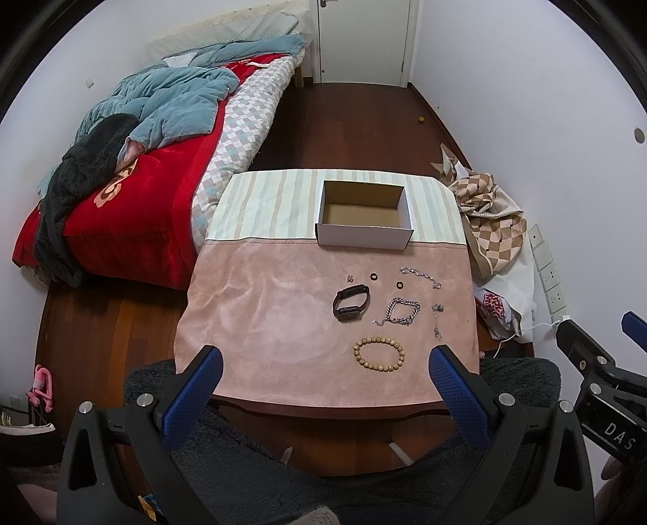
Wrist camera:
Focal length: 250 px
Q1. Could you check if the point at column 406, row 141 is closer to the camera than 67 centimetres? Reply YES or NO.
A1. NO

Q2. Compared to the point at column 182, row 400, how much farther from the lens is the point at column 445, row 332 in cm? Number only.
A2. 34.5

Q3. distance camera the point at column 207, row 446
I need it in cm. Number only.
A3. 26.7

Q4. Please give distance of the point at column 512, row 197 from the point at column 291, row 124. I need it in cm. Number only.
A4. 143.7

Q5. Given the point at column 291, row 124 and the point at column 512, row 197, return the one farther from the camera.
A5. point at column 291, row 124

Q6. Distance between the point at column 207, row 446 and the point at column 437, row 183 please
I need it in cm. Number only.
A6. 74.7

Q7. How far does the point at column 445, row 332 sit from the point at column 182, row 400 in cm? Number only.
A7. 44.5

Q8. Range to the point at column 437, row 183 in cm? Number only.
A8. 57.7

